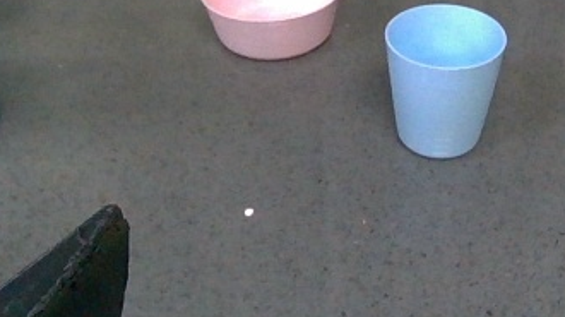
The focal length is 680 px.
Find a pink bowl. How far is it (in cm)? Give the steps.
Pixel: (269, 4)
Endpoints: (204, 6), (336, 6)
Span in pixels = 336 - 204 = 132 px
Real span ~ 11.2 cm
Distance = focal length * real span / span in pixels = 680 * 11.2 / 132 = 57.7 cm
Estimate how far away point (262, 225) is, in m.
0.410
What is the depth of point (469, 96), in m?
0.424
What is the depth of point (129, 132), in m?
0.486
